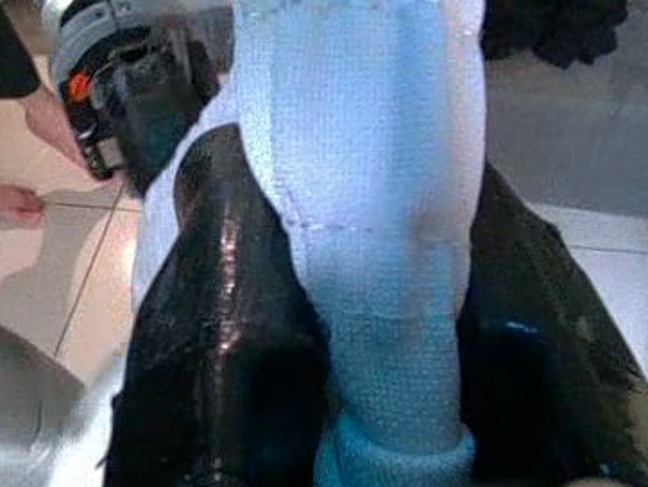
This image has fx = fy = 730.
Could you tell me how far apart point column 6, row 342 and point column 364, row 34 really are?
As the crow flies, point column 6, row 342 to point column 364, row 34 is 34.6cm.

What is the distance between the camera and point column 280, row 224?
The z-distance from the camera to point column 280, row 224 is 6.5cm.

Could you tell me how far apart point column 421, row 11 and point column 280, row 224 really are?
The vector from point column 421, row 11 to point column 280, row 224 has a length of 2.2cm.

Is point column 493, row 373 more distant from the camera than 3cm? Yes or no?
yes

